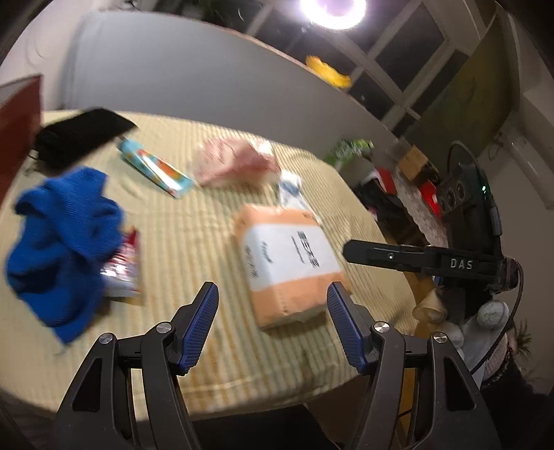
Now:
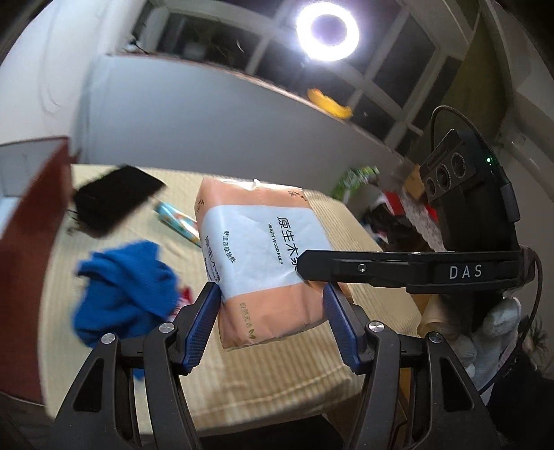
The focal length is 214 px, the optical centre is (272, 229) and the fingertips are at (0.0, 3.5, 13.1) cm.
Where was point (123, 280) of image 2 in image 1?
[53, 210]
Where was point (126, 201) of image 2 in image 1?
[90, 140]
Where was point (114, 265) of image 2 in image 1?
[49, 192]
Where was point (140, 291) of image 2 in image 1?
[68, 224]
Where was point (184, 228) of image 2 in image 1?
[145, 166]
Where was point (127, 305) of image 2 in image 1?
[54, 242]
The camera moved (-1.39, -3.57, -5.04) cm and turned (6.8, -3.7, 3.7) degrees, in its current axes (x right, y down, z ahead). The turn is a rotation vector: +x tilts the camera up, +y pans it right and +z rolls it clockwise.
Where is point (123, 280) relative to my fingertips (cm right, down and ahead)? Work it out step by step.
Match in image 1: (53, 210)
Lens distortion: too large to triangulate
Estimated depth ≈ 14.1 cm
Right of the camera ≈ -12.4 cm
Down from the camera ≈ 4.2 cm
From the fingertips = (right, down, depth) − fingertips = (-12.4, 4.2, 14.1) − (0.0, 3.5, 13.1) = (-12.4, 0.7, 1.0) cm
Between the fingers? no
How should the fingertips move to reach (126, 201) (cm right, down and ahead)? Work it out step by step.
Match in image 1: (90, 140)
Lens distortion: too large to triangulate
Estimated depth ≈ 24.5 cm
Right of the camera ≈ -20.4 cm
Down from the camera ≈ -3.9 cm
From the fingertips = (right, down, depth) − fingertips = (-20.4, -3.9, 24.5) − (0.0, 3.5, 13.1) = (-20.4, -7.4, 11.4) cm
Between the fingers? no
